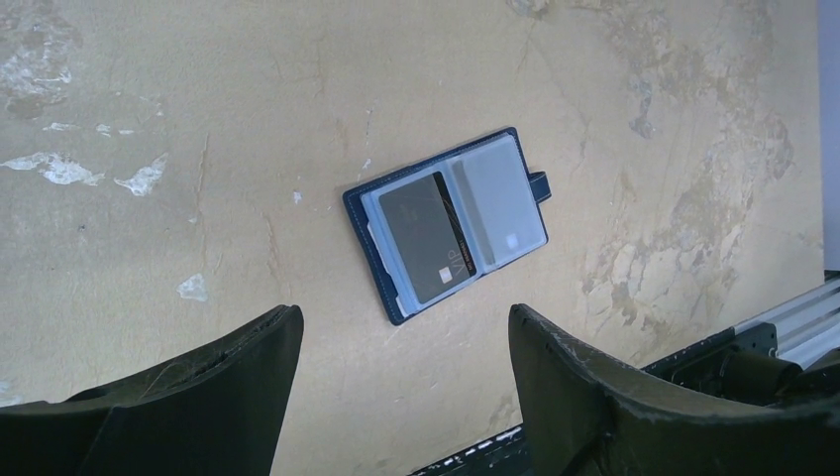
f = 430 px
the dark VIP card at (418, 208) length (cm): 8.4
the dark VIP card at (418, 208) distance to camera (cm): 30.9
